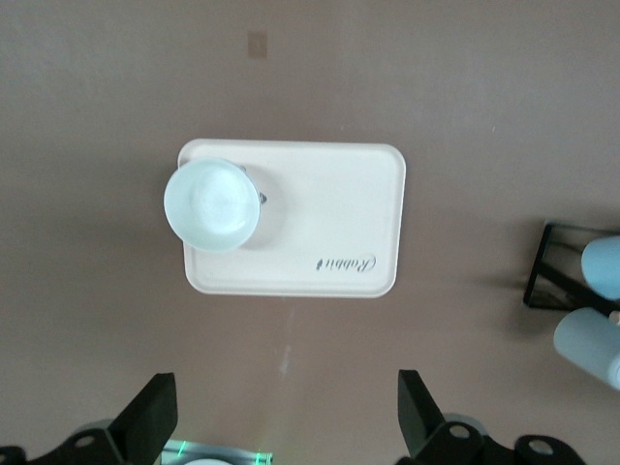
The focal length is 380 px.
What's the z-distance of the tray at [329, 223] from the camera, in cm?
53.3
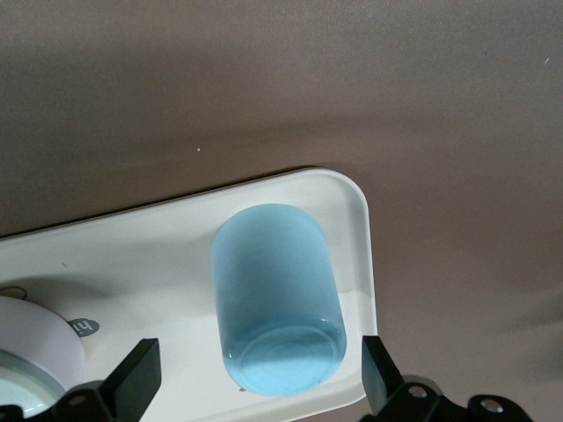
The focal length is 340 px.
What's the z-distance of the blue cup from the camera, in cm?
14.6
